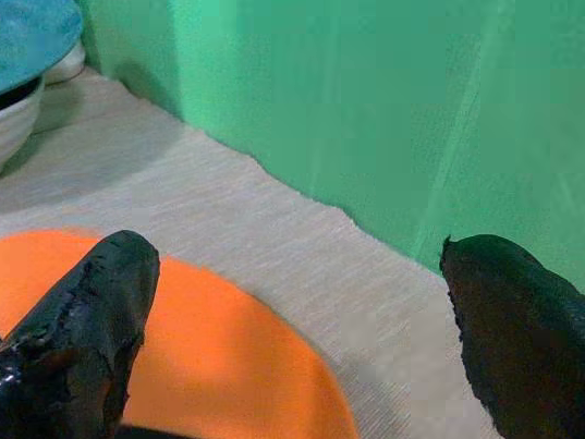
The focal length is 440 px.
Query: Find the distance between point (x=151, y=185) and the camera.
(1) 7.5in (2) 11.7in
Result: 2
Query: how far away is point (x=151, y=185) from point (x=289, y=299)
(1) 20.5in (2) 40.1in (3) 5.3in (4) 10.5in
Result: 3
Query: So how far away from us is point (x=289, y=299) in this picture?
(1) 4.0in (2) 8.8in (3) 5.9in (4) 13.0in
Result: 2
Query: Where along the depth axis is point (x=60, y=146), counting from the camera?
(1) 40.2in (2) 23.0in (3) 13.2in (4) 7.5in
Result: 3
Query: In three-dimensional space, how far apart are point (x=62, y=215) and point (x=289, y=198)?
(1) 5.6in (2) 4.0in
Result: 1
